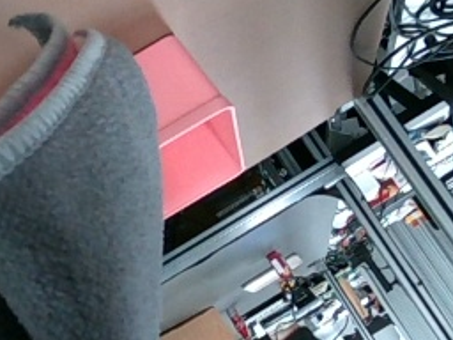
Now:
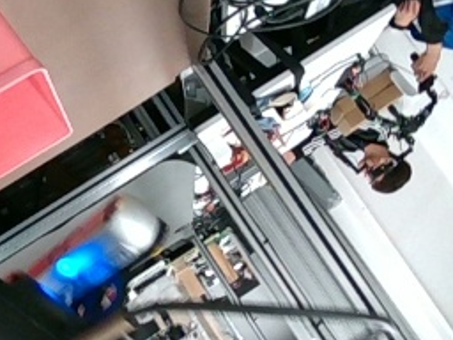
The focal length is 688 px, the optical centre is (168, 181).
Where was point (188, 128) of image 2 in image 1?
[335, 162]
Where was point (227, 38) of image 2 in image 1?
[390, 70]
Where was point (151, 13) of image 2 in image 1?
[323, 45]
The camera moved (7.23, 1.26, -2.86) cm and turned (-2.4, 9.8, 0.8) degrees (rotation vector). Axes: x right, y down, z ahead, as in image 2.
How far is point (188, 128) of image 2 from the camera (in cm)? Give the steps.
Same point in image 1: (335, 162)
Lens distortion: small
Without the rotation = (335, 162) rotated by (2.4, -9.8, -0.8) degrees = (214, 132)
Disparity in x = 214 - 188 = 26 px
Pixels from centre = 214 - 168 = 46 px
Depth = (focal length · move right - pixels from centre · move ahead) / disparity = (688 · 7.23 - 46 · (-2.86)) / 26 = (4974.24 - (-131.56)) / 26 = 5105.8 / 26 = 196.4 cm
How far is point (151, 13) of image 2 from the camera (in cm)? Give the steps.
Same point in image 1: (323, 45)
Lens distortion: small
Without the rotation = (323, 45) rotated by (2.4, -9.8, -0.8) degrees = (202, 17)
Disparity in x = 202 - 151 = 51 px
Pixels from centre = 202 - 168 = 34 px
Depth = (focal length · move right - pixels from centre · move ahead) / disparity = (688 · 7.23 - 34 · (-2.86)) / 51 = (4974.24 - (-97.24)) / 51 = 5071.48 / 51 = 99.4 cm
